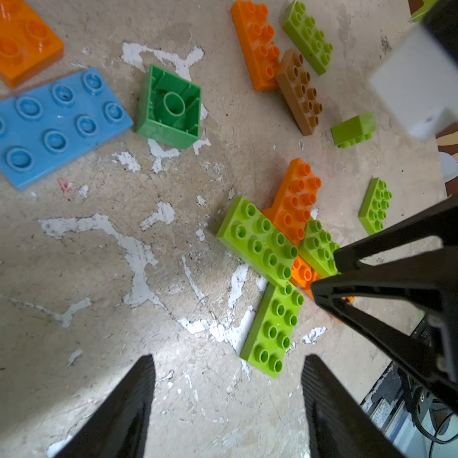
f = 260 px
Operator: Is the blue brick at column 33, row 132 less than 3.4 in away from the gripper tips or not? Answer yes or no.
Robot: no
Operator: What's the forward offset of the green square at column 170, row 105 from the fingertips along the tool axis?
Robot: It's 10.3 cm.
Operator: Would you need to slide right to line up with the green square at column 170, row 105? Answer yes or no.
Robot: no
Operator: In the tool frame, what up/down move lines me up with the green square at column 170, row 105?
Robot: Shift 7.9 cm up.
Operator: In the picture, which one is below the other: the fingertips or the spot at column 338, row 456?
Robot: The spot at column 338, row 456 appears below the fingertips in the picture.
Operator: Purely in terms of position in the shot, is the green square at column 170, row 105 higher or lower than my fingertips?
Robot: In the shot, the green square at column 170, row 105 appears higher than the fingertips.
